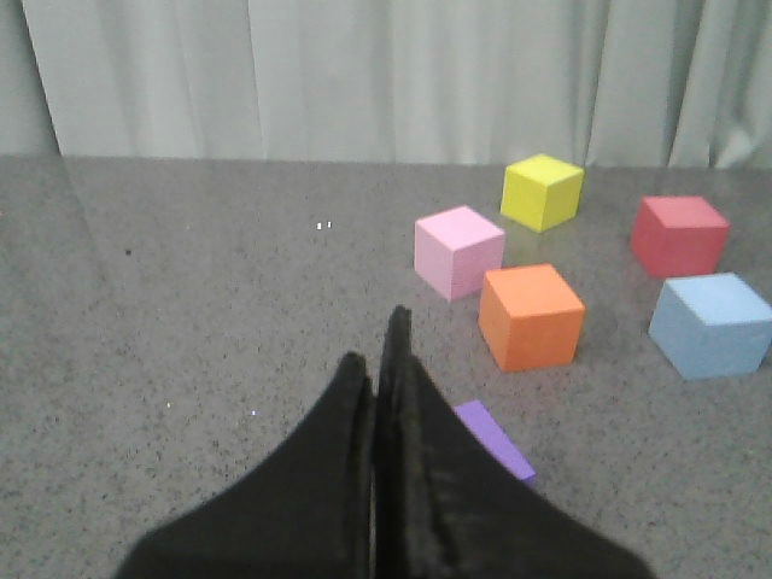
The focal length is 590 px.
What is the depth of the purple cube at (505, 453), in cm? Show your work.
Actual span ≈ 6.0 cm
Edges: (464, 403), (529, 483)
Span in pixels = √((529 − 464)² + (483 − 403)²) = 103 px
Distance = focal length × actual span / span in pixels = 590 × 6.0 / 103 = 34.4 cm
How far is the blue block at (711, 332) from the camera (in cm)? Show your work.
Actual span ≈ 8.1 cm
Edges: (705, 275), (716, 377)
Span in pixels = √((716 − 705)² + (377 − 275)²) = 103 px
Distance = focal length × actual span / span in pixels = 590 × 8.1 / 103 = 46.4 cm
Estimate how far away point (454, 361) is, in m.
0.485
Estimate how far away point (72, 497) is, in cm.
38.5
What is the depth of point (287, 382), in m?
0.469
